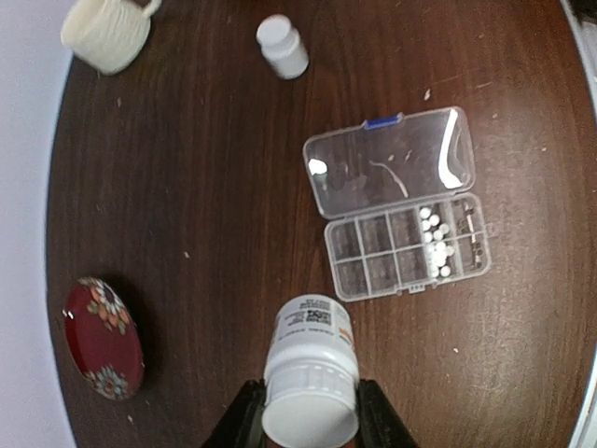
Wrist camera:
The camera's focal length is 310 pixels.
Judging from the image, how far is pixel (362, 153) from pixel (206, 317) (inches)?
A string stretched from pixel (362, 153) to pixel (206, 317) would measure 8.4 inches.
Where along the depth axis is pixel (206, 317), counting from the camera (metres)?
From the lens, pixel (206, 317) is about 0.292 metres away.
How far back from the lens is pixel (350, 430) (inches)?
The camera sees pixel (350, 430) at a depth of 3.1 inches.
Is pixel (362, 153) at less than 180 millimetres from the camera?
no
